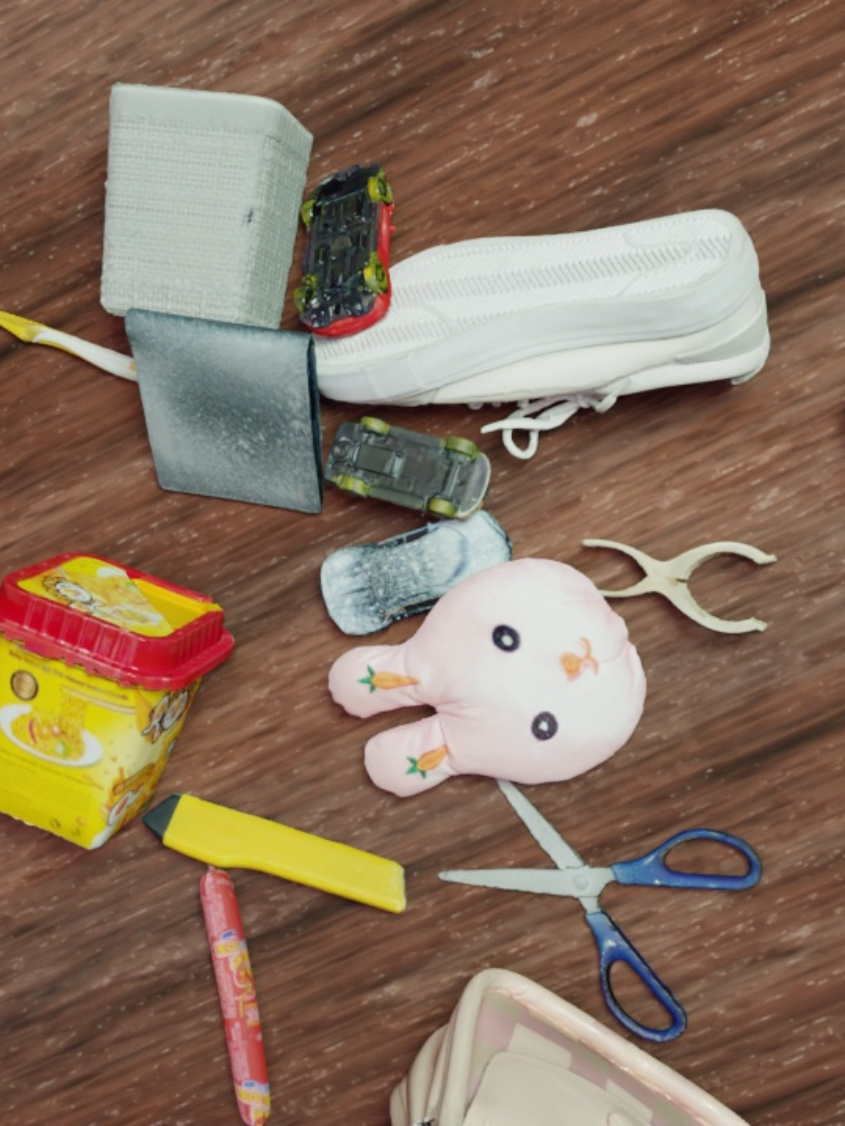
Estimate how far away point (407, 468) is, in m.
0.74
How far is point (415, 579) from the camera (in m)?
0.75
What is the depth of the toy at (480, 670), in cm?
74.6
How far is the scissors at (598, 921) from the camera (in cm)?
75.9
